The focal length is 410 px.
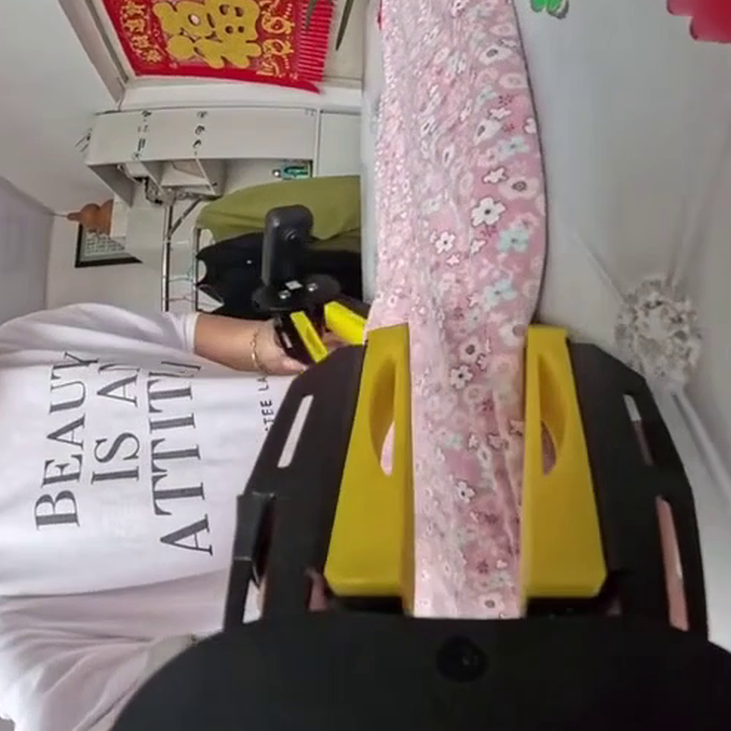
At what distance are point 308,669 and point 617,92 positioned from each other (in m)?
0.157

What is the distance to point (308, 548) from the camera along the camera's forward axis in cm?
7.0

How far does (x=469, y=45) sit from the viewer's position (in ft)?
0.479

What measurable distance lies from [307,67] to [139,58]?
2.633 feet

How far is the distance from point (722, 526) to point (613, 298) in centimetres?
7.3

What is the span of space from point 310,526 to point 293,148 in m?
2.031

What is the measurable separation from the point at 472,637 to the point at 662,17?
0.501ft

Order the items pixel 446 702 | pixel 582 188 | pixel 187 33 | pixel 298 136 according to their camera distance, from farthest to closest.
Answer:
pixel 298 136, pixel 187 33, pixel 582 188, pixel 446 702

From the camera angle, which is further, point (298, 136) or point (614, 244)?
point (298, 136)

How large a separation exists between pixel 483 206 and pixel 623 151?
5.9cm

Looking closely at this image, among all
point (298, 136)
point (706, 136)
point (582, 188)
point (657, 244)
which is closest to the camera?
point (706, 136)

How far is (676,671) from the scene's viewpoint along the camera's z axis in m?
0.036

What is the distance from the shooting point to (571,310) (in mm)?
129

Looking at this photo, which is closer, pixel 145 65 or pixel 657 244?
pixel 657 244

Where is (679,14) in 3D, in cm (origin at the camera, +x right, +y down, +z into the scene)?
(8.0, -9.6, 6.5)

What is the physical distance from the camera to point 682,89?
0.072m

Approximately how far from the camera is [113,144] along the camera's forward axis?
1762 mm

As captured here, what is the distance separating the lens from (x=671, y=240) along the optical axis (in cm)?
8.6

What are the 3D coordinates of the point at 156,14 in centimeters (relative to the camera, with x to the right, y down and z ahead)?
(-90.5, -132.4, 119.3)

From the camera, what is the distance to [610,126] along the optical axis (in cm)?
10.0

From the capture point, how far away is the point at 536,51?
131 mm

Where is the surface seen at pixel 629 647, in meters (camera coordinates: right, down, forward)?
(0.033, 0.039, 0.041)

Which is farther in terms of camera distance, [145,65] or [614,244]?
[145,65]
